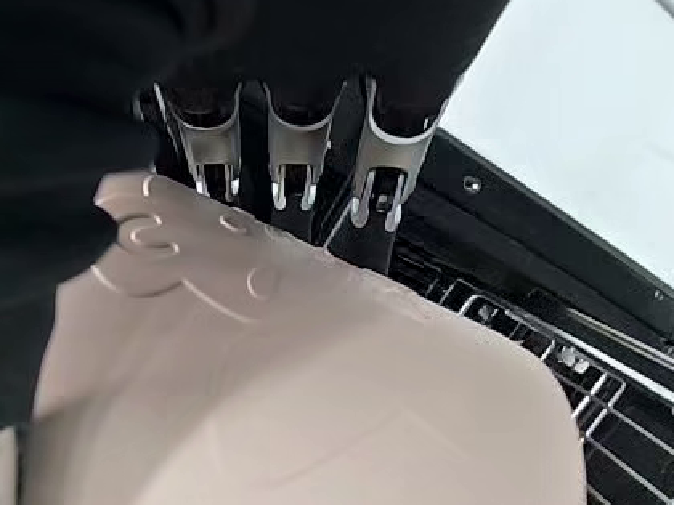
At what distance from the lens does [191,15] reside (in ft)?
0.20

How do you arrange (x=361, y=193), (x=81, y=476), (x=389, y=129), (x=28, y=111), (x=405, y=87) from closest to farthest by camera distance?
(x=28, y=111), (x=81, y=476), (x=405, y=87), (x=389, y=129), (x=361, y=193)

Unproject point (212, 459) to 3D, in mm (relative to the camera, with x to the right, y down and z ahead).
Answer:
(-20, 34, 79)

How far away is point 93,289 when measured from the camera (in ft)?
0.28

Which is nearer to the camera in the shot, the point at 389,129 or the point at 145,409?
the point at 145,409

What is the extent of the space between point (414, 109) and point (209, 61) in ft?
0.15

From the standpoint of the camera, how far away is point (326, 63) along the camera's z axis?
0.08m

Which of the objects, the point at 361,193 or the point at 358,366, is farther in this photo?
the point at 361,193

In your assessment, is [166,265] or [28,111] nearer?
[28,111]

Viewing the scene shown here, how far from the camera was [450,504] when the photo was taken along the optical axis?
0.10 meters

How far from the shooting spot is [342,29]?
0.07 m

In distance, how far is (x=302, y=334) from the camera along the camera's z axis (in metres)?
0.10

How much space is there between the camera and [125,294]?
0.09 meters

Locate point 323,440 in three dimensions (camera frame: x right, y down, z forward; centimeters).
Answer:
(-0.2, 3.4, 8.9)

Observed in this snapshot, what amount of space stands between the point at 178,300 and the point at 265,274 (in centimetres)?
1.9

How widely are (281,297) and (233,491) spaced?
37mm

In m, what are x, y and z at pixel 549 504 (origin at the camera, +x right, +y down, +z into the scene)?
(0.040, 0.049, 0.102)

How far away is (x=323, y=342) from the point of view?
0.10 meters

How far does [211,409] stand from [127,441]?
15 mm

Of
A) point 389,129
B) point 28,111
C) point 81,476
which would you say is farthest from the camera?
point 389,129

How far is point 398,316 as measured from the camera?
0.354ft
